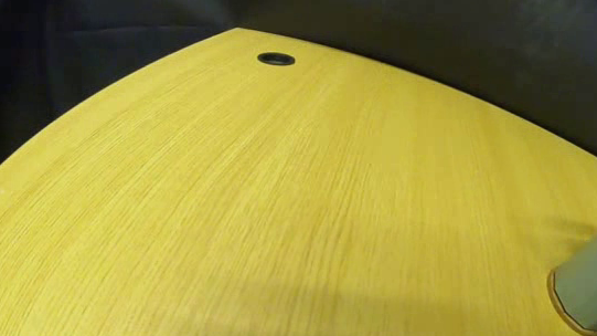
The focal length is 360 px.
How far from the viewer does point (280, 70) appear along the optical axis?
0.489 meters

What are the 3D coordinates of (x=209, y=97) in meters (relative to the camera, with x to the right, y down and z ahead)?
(-0.105, -0.094, 0.395)

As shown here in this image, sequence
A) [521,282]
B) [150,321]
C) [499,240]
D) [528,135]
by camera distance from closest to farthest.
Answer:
[150,321]
[521,282]
[499,240]
[528,135]

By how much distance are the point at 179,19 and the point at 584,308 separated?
0.725 metres

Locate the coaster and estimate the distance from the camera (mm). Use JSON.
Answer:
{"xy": [565, 323], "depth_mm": 201}

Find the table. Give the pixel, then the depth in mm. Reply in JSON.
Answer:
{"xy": [267, 234], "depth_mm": 245}

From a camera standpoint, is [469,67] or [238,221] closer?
[238,221]

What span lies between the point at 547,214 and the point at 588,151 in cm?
36.9

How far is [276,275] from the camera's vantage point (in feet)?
0.715

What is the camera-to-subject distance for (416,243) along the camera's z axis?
10.14 inches

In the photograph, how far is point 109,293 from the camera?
0.189 metres

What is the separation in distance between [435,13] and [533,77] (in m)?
0.211

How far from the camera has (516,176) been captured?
1.254 ft

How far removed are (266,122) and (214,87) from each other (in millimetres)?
103

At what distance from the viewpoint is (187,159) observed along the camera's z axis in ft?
0.988

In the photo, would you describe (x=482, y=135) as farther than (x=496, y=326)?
Yes

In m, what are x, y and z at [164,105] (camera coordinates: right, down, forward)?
(-0.151, -0.083, 0.371)

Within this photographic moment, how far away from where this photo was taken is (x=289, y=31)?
0.592 meters

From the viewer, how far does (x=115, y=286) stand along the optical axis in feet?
0.635
